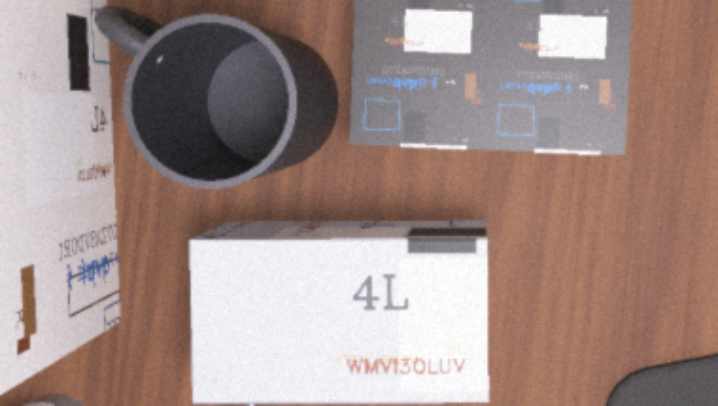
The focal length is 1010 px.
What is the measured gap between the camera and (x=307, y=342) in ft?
1.445

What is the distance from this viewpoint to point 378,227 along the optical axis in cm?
47.3

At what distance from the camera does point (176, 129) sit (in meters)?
0.443

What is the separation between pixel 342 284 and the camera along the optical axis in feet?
1.430

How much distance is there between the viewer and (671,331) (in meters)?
0.488

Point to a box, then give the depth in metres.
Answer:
[341,312], 0.437 metres
